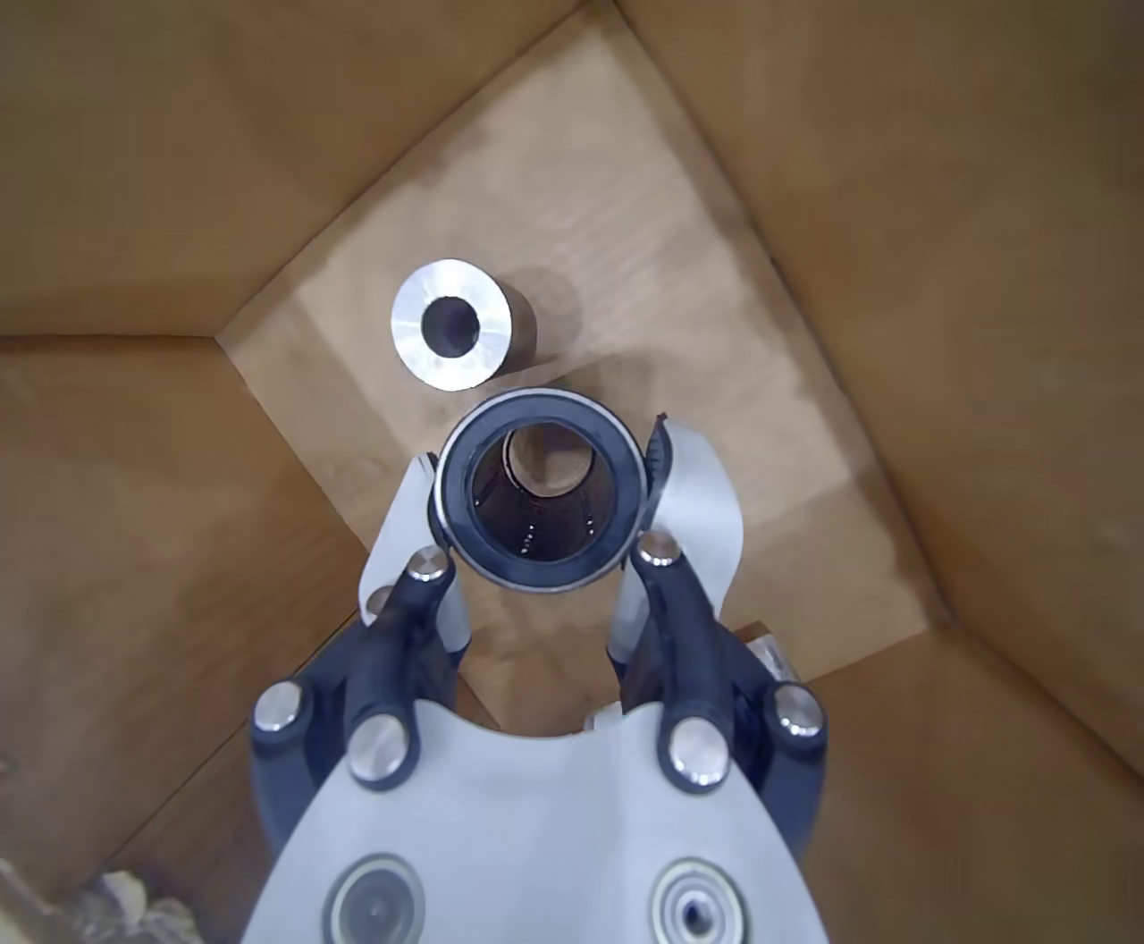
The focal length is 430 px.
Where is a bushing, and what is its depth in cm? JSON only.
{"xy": [460, 324], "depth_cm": 13.9}
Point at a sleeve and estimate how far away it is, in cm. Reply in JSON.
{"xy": [536, 537], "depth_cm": 11.5}
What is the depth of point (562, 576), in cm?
10.0
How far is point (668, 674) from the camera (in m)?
0.068
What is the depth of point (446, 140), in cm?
15.9
